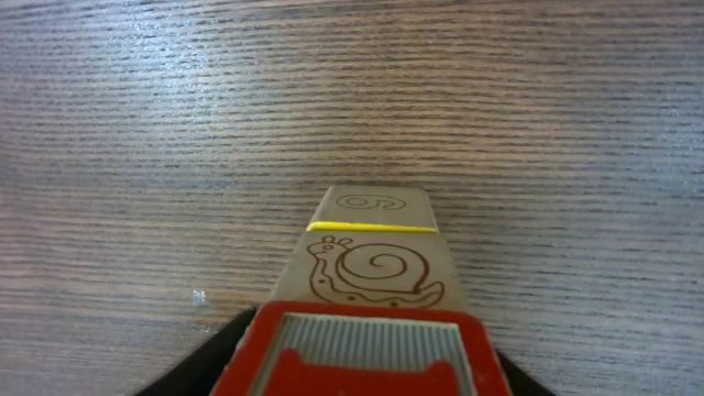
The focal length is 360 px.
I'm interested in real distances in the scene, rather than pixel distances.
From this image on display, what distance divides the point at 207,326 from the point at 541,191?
0.125 meters

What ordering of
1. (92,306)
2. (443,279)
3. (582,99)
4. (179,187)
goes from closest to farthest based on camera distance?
(443,279) < (582,99) < (179,187) < (92,306)

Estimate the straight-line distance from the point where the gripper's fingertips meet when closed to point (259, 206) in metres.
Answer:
0.048

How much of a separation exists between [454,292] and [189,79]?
0.095 m

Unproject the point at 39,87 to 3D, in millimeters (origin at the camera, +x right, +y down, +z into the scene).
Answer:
(-99, -35, 113)

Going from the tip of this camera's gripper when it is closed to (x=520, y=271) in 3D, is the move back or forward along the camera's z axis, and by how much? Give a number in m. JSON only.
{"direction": "forward", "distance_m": 0.017}

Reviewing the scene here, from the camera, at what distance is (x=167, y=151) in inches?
4.50

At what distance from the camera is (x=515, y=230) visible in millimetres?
108

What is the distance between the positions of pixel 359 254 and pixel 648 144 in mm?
88

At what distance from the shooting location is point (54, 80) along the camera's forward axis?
0.112 metres

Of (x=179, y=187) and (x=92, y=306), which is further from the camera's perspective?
(x=92, y=306)

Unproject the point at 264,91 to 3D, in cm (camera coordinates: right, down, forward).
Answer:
(-2.5, -3.1, 10.5)

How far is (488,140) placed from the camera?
0.101 meters

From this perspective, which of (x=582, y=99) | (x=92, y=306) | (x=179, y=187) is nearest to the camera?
(x=582, y=99)

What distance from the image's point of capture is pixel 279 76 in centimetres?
10.3

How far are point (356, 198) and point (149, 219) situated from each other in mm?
76

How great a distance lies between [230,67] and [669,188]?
0.130m

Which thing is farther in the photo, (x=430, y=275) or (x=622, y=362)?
(x=622, y=362)

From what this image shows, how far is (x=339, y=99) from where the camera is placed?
0.338 ft

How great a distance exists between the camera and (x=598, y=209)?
10.3 centimetres

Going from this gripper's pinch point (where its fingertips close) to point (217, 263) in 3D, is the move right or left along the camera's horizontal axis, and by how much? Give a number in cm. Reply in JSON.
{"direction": "left", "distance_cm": 4.6}

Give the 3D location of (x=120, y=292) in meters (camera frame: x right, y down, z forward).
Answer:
(-0.087, 0.036, 0.134)

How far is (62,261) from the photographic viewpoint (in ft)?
0.437

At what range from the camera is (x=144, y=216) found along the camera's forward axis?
0.403ft

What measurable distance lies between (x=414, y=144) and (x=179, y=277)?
95mm

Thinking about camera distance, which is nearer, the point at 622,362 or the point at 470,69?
the point at 470,69

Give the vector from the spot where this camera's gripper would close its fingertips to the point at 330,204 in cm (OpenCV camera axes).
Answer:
(-0.5, -3.3, 0.0)
